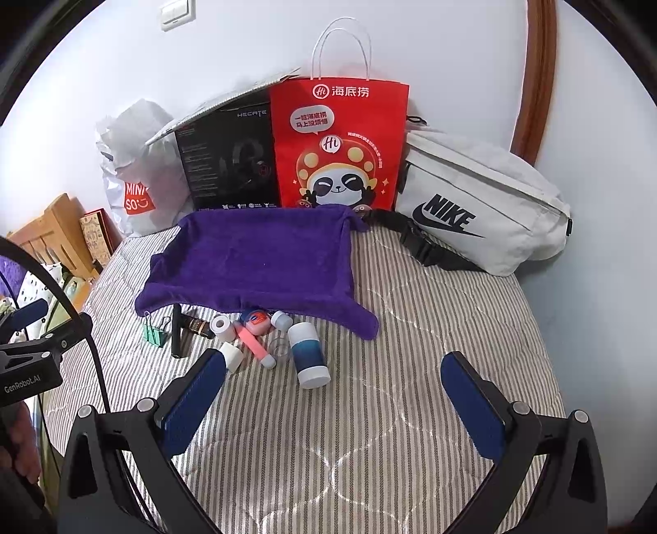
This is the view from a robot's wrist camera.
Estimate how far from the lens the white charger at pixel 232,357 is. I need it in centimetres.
around 27.9 cm

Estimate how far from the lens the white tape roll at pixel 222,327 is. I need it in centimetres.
around 30.1 cm

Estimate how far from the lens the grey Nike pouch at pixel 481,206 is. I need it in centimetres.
around 34.9 cm

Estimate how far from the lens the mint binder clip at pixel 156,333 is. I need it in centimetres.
around 30.1 cm

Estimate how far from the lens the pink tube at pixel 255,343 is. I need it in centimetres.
around 30.6 cm

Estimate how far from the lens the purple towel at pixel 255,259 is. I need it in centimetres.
around 41.6 cm

